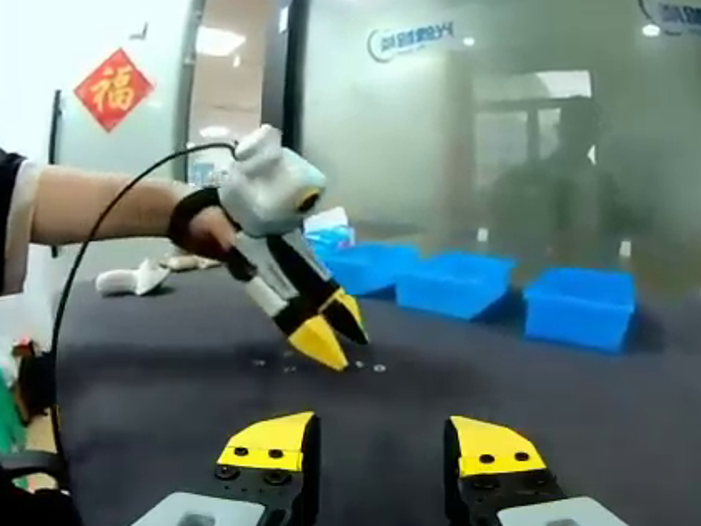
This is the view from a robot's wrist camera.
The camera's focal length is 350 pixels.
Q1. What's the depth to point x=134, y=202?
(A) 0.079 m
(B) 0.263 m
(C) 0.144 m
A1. (B)

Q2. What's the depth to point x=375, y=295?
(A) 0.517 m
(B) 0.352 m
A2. (A)

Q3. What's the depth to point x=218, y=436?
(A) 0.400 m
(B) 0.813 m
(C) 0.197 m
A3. (C)

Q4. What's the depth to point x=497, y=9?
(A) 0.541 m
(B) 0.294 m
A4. (A)

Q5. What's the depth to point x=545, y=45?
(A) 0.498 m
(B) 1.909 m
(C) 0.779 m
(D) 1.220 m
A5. (A)

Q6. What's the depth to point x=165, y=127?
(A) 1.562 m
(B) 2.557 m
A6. (A)

